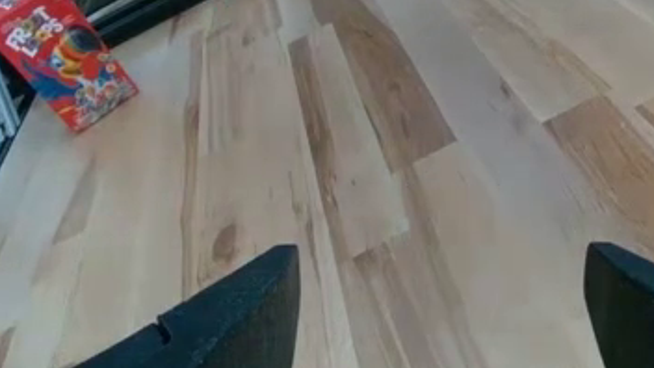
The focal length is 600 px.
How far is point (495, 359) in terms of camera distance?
0.794 ft

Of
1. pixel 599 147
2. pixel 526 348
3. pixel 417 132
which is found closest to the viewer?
pixel 526 348

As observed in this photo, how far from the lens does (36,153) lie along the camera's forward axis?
62.2cm

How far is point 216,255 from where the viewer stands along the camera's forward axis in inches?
14.77

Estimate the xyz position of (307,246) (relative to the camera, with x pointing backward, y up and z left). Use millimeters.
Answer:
(-343, -35, 10)

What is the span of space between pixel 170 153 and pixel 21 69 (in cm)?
17.6

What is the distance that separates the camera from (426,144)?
35.8cm

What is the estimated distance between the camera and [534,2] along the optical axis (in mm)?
412

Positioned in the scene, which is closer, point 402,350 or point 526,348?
point 526,348

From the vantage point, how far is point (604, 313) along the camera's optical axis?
93mm

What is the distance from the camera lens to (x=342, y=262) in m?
0.32

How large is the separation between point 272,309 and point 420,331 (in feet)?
0.63

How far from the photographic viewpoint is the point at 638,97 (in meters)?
0.30

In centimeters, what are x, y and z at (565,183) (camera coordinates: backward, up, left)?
(-28.6, 0.0, -11.8)

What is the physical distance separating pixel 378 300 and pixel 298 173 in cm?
12.9

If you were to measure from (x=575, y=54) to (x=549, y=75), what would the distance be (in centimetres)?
2.2

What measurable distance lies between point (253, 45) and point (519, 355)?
1.379 ft

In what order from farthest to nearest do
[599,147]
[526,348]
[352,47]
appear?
[352,47] → [599,147] → [526,348]

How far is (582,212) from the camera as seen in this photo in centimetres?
27.0

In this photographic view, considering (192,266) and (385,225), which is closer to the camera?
(385,225)

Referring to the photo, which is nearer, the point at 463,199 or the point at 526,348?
the point at 526,348

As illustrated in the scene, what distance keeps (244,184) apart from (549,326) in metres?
0.23

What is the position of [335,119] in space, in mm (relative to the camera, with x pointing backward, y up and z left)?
(-422, 45, -7)
